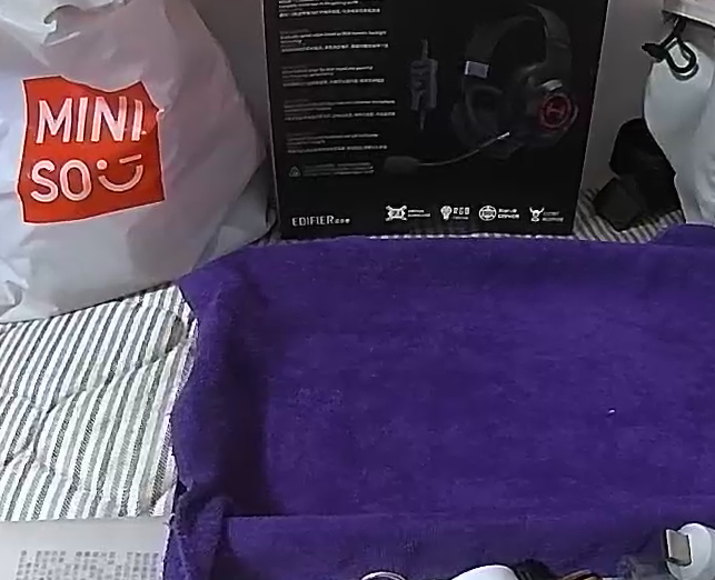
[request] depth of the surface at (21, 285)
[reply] approx. 41 cm
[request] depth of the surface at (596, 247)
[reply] approx. 40 cm
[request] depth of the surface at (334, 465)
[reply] approx. 30 cm
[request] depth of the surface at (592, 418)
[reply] approx. 32 cm
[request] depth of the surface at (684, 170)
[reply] approx. 45 cm
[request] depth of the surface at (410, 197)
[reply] approx. 47 cm
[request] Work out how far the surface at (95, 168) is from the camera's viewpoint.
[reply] approx. 36 cm
